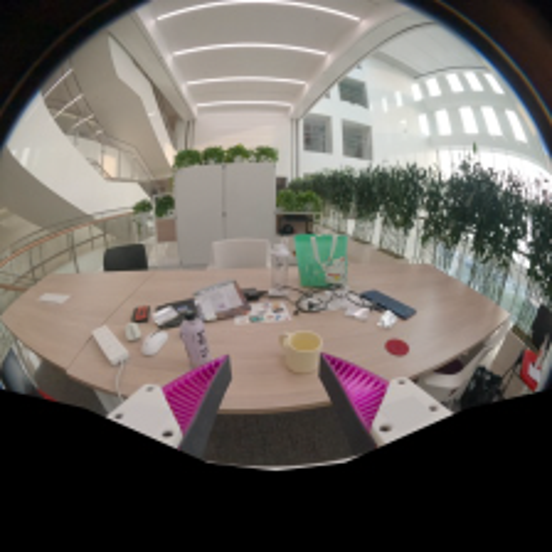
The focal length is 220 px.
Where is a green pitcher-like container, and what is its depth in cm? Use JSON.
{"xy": [321, 259], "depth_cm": 104.1}
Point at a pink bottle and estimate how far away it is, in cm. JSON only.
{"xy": [193, 333], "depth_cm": 48.5}
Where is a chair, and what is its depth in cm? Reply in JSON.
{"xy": [124, 255], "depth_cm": 152.6}
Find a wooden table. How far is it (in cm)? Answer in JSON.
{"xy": [99, 301], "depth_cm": 82.6}
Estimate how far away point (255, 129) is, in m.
6.99
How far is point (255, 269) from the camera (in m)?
1.35
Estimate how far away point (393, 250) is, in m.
3.25
